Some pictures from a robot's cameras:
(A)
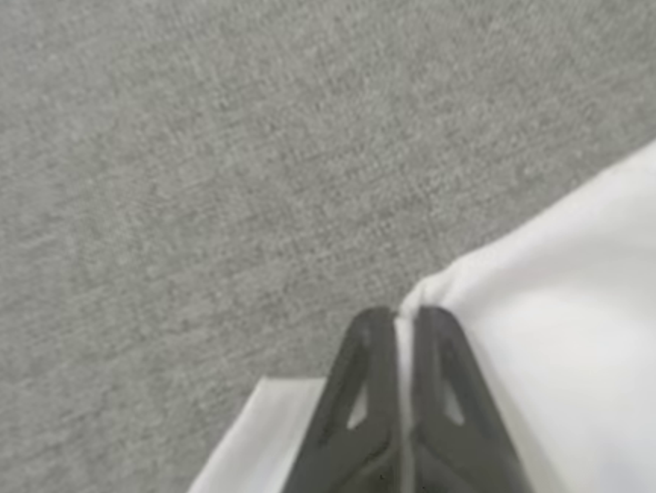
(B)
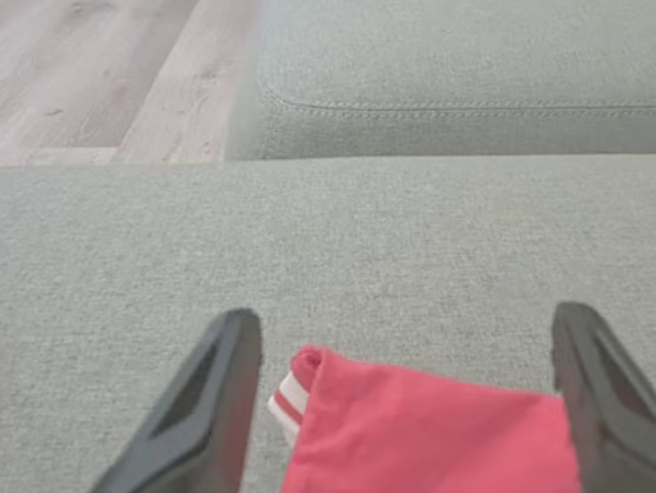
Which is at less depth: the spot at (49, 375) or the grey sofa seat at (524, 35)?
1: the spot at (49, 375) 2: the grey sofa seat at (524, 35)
1
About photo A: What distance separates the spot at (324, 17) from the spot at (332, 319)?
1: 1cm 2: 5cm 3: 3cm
2
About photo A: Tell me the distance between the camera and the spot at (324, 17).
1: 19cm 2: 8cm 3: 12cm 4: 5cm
3
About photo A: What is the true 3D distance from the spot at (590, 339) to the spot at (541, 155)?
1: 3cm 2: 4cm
1
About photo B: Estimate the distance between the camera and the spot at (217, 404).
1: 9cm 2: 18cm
1
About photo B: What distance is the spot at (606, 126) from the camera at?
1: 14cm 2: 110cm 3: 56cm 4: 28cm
3
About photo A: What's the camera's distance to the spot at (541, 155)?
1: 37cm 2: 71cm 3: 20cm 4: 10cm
4
